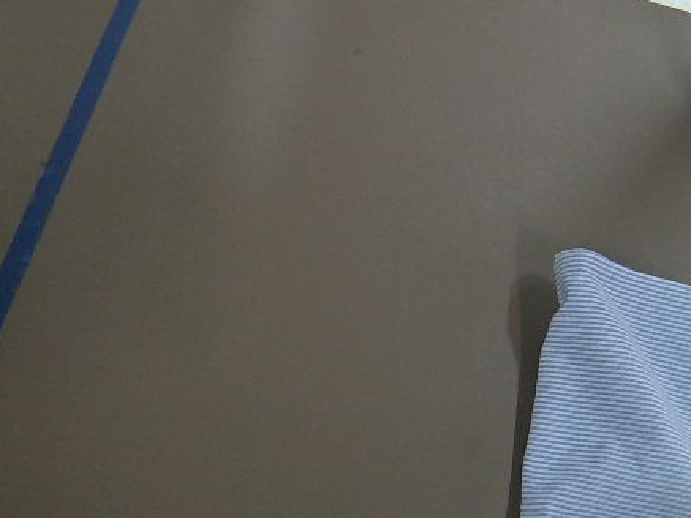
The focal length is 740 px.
Give the 3D distance separating the point at (574, 255) and the point at (683, 0). Report lengths in mm. A rough figure will do. Answer: Around 398 millimeters, point to point.
Give the 3D distance separating the point at (233, 406) and the point at (362, 243). Report lengths in mm. A rough figure will do. Answer: Around 104 millimeters, point to point.
Give the 3D distance separating the point at (367, 82) and the point at (685, 242). Report lengths in mm. A rough figure will do. Answer: Around 204 millimeters, point to point.
I'd like the distance from the camera to the point at (362, 243). Report lengths in mm. A rough figure will do. Answer: Its depth is about 371 millimeters.
The point at (18, 398) closer than 600 millimeters to the lens? Reply YES or NO. Answer: YES.
how about the point at (367, 82), is it farther than 300 millimeters from the camera
Reply YES or NO. Answer: YES.
